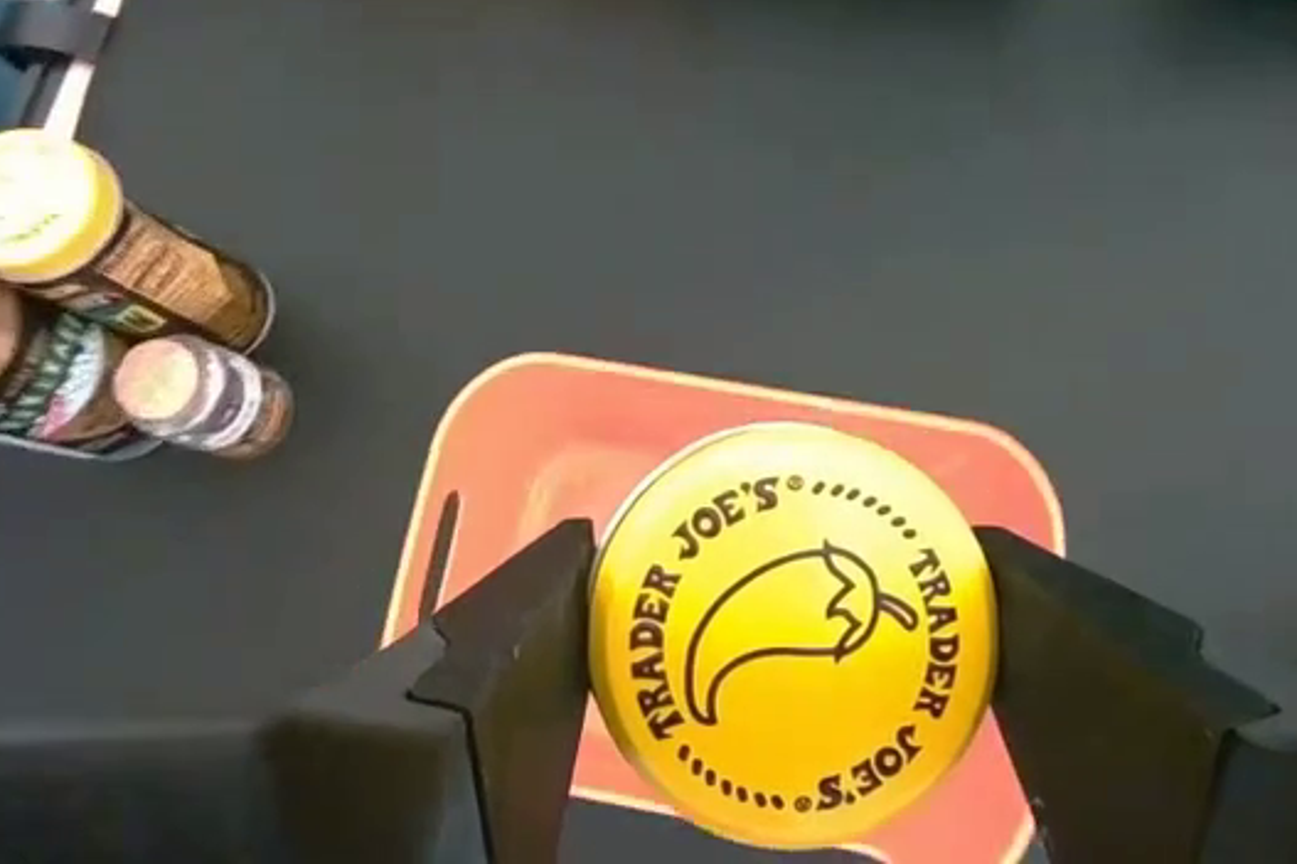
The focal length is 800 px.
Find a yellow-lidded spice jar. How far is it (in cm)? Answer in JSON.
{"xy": [38, 215], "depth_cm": 25.1}
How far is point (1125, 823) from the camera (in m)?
0.070
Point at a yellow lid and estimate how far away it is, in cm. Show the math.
Pixel: (793, 621)
Endpoints: (643, 483), (939, 779)
Span in pixels = √((939 - 643)² + (779 - 483)²) = 419 px
True span ≈ 4.8 cm
Distance from the camera = focal length · true span / span in pixels = 800 · 4.8 / 419 = 9.2 cm
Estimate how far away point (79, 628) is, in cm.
33.0
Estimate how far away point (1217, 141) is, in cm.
36.5
